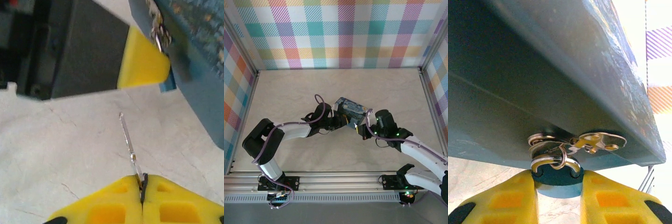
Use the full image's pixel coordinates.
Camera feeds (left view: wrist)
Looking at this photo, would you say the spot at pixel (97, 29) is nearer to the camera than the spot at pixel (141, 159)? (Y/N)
Y.

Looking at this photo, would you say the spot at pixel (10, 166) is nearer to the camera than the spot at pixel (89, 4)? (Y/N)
N.

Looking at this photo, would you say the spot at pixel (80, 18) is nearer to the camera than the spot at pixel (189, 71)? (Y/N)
Y.

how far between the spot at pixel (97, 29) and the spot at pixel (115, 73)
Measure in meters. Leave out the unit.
0.025

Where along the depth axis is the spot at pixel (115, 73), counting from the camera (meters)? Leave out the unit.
0.129

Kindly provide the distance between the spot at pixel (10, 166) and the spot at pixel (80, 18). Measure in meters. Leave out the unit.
0.274

